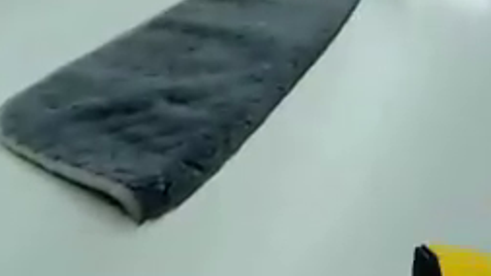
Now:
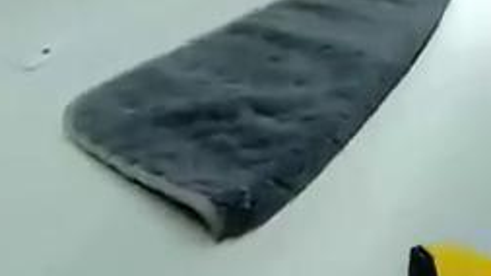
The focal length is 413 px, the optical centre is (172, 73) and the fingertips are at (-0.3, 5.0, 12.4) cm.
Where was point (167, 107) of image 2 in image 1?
[87, 104]
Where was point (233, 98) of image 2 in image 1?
[150, 90]
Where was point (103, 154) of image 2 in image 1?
[29, 153]
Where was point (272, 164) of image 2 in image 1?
[185, 148]
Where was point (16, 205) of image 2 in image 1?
out of view
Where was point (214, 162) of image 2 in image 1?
[130, 151]
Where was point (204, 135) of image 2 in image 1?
[121, 127]
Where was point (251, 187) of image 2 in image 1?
[165, 171]
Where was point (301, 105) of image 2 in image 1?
[215, 92]
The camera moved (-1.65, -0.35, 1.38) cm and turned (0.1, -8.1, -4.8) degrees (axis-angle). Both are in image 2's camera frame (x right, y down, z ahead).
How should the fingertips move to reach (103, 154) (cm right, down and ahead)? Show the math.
Match in image 1: (29, 153)
Lens distortion: too large to triangulate
Depth ≈ 23.3 cm
Right of the camera ≈ -4.0 cm
Down from the camera ≈ 4.7 cm
From the fingertips = (right, down, depth) − fingertips = (-4.0, 4.7, 23.3) − (-0.3, 5.0, 12.4) = (-3.7, -0.3, 10.9) cm
Between the fingers? no
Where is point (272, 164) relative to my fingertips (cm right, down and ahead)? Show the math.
Match in image 1: (185, 148)
Lens distortion: too large to triangulate
Depth ≈ 20.4 cm
Right of the camera ≈ 5.1 cm
Down from the camera ≈ 4.6 cm
From the fingertips = (right, down, depth) − fingertips = (5.1, 4.6, 20.4) − (-0.3, 5.0, 12.4) = (5.4, -0.4, 8.0) cm
Between the fingers? no
